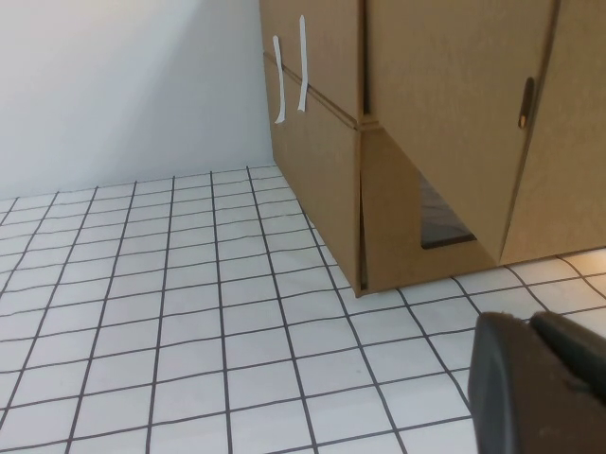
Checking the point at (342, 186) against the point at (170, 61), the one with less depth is the point at (342, 186).
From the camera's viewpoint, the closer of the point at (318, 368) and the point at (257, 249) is the point at (318, 368).
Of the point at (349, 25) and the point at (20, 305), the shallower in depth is the point at (349, 25).
